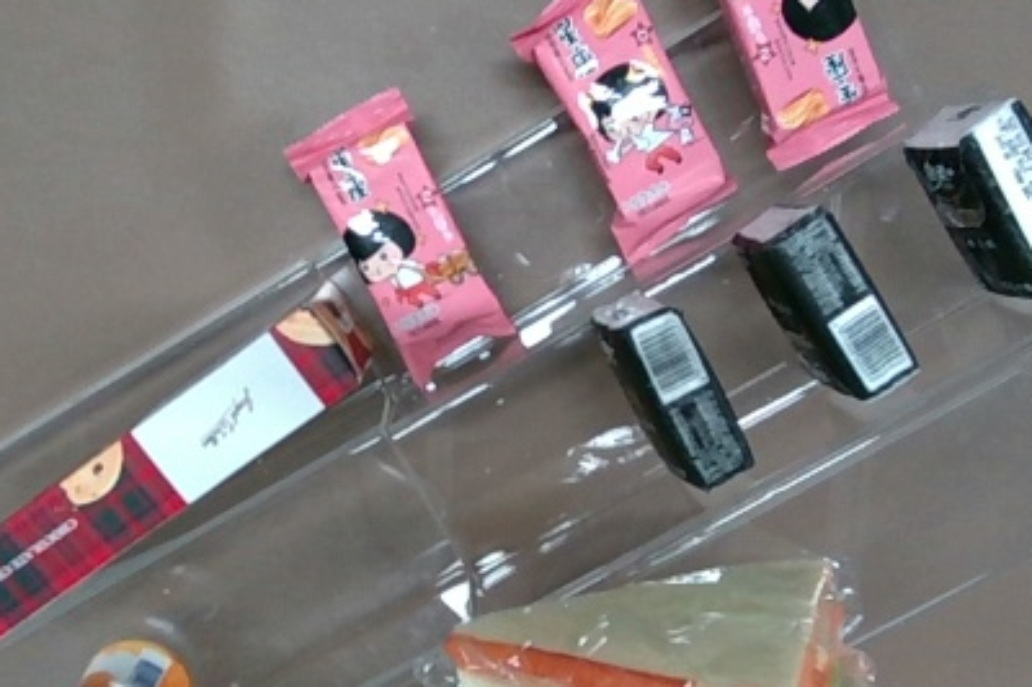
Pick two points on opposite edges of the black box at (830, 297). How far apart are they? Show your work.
Physical size ≈ 3.6 cm
Opposite edges: (784, 327), (867, 275)
Size in pixels = √((867 − 784)² + (327 − 275)²) = 98 px
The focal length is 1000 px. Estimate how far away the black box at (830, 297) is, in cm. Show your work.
Depth = focal length × physical size / size in pixels = 1000 × 3.6 / 98 = 36.7 cm
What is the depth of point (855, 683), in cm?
33.9
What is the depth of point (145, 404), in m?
0.529
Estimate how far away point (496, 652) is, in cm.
36.7
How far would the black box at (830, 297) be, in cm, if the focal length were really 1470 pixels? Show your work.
Depth = focal length × physical size / size in pixels = 1470 × 3.6 / 98 = 54.0 cm
